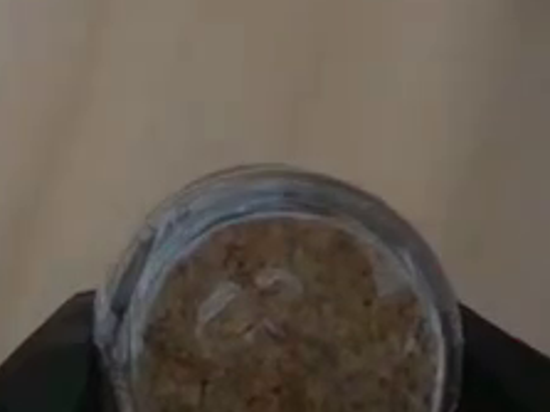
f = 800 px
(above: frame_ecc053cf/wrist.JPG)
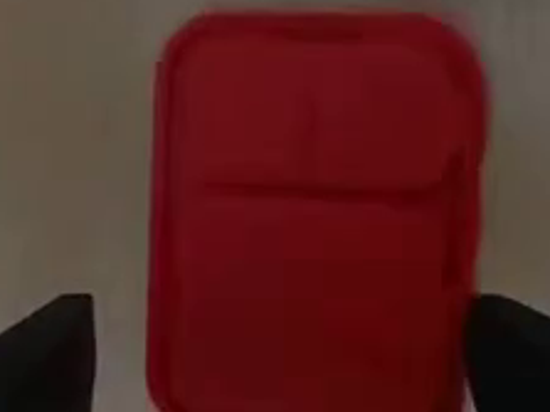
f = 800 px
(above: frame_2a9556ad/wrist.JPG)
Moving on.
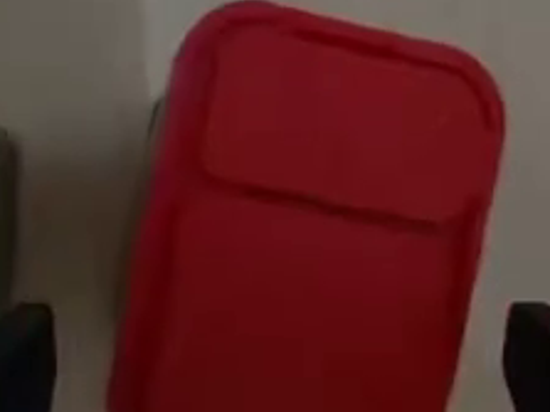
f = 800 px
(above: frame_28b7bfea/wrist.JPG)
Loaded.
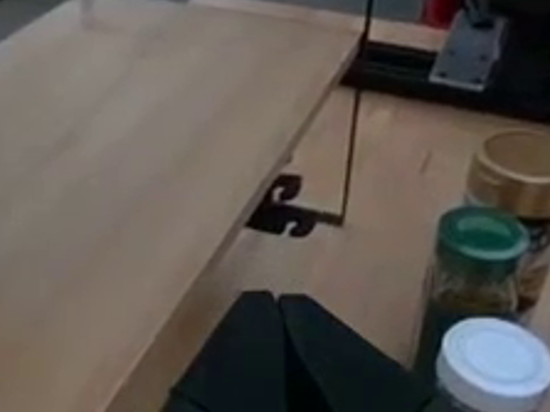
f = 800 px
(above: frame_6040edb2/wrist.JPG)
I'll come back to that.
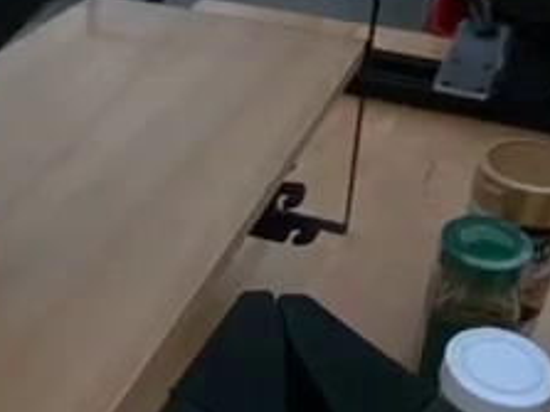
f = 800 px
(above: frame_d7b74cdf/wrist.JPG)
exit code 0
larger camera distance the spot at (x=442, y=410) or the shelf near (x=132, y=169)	The shelf near (x=132, y=169)
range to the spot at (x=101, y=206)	34.2 cm
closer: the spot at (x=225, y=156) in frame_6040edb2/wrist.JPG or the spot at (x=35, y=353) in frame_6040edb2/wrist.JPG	The spot at (x=35, y=353) in frame_6040edb2/wrist.JPG
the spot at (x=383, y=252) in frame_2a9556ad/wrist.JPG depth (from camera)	11.3 cm
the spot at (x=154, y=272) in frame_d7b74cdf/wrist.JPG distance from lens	30.8 cm
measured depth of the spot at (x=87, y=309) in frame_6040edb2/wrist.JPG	28.4 cm
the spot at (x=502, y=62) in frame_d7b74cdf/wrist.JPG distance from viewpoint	78.1 cm
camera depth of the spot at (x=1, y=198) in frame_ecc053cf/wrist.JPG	19.7 cm
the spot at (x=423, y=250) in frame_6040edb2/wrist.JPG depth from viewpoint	57.0 cm
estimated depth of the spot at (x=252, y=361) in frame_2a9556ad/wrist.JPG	11.7 cm
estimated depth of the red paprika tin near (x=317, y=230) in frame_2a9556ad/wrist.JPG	11.4 cm
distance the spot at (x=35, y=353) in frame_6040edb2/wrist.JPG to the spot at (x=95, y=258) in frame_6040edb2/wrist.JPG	5.5 cm
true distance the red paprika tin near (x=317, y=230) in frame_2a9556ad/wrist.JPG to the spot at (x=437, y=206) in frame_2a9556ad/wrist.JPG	1.7 cm
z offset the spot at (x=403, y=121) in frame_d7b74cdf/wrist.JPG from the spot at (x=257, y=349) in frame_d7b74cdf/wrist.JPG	65.4 cm
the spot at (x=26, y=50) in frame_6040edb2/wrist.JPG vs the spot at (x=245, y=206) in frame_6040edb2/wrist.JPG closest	The spot at (x=245, y=206) in frame_6040edb2/wrist.JPG
